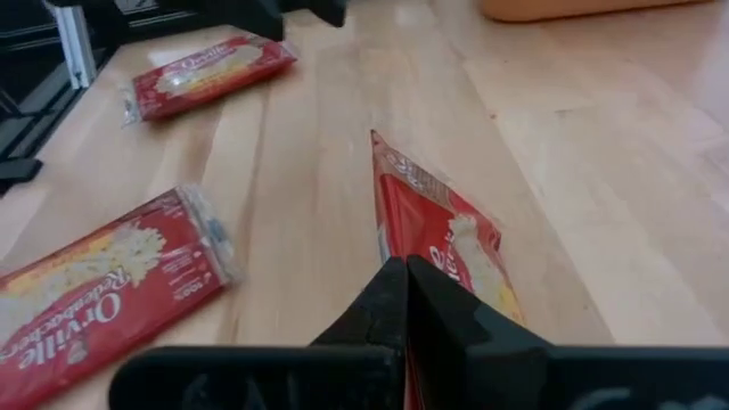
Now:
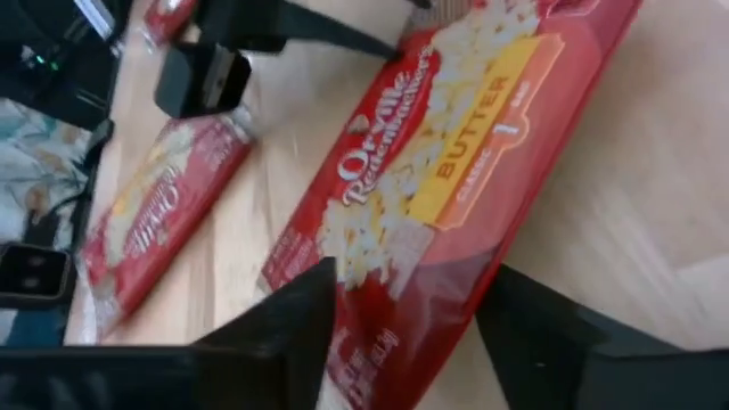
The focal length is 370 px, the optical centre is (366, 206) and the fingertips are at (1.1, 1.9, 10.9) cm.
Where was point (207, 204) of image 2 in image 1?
[158, 330]
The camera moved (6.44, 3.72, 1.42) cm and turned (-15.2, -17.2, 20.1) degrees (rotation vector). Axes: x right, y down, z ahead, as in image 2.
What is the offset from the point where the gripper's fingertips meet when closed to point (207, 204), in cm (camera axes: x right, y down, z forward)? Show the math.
Match in image 1: (158, 330)
Lens distortion: small
Corrected for the turn = (158, 330) rotated by (15.2, 17.2, -20.1) degrees = (323, 258)
Disparity in x = 323 − 207 = 116 px
Pixels from centre = 323 − 366 = -43 px
Depth = (focal length × move right − pixels from centre × move ahead) ÷ disparity = (370 × 6.44 − (-43) × 1.42) ÷ 116 = (2382.8 − (-61.06)) ÷ 116 = 2443.86 ÷ 116 = 21.1 cm
Right of the camera = (x − centre x) × depth ÷ focal length = (207 − 366) × 21.1 ÷ 370 = -9.1 cm
Down from the camera = (y − centre y) × depth ÷ focal length = (204 − 206) × 21.1 ÷ 370 = -0.1 cm
Offset = (right, down, depth) − fingertips = (-9.1, -0.1, 21.1) − (1.1, 1.9, 10.9) = (-10.2, -2.0, 10.2) cm
Would the fingertips close on that exact spot? no
